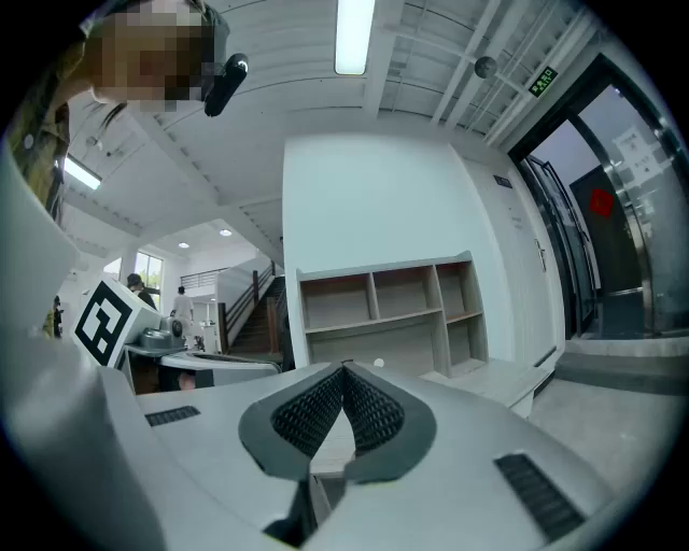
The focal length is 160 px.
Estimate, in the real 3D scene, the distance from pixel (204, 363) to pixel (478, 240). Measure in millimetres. 1329
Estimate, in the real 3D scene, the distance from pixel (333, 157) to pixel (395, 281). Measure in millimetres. 907
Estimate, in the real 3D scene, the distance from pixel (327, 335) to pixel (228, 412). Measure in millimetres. 721
